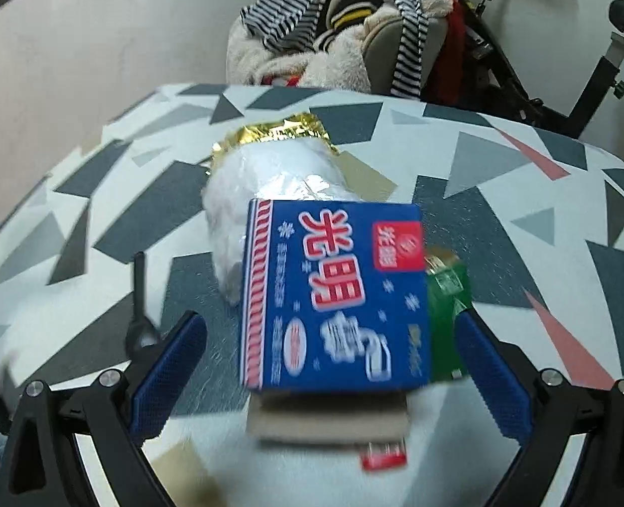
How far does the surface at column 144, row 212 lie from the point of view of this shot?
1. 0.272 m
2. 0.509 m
1. 0.272 m

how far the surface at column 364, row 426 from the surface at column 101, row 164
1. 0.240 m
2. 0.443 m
2. 0.443 m

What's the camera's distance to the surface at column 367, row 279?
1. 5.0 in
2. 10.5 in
1. 5.0 in

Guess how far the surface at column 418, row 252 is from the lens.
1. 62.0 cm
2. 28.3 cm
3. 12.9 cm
3. 12.9 cm

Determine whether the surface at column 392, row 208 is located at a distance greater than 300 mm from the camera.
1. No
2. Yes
1. No

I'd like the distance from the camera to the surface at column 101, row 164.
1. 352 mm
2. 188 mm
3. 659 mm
1. 352 mm

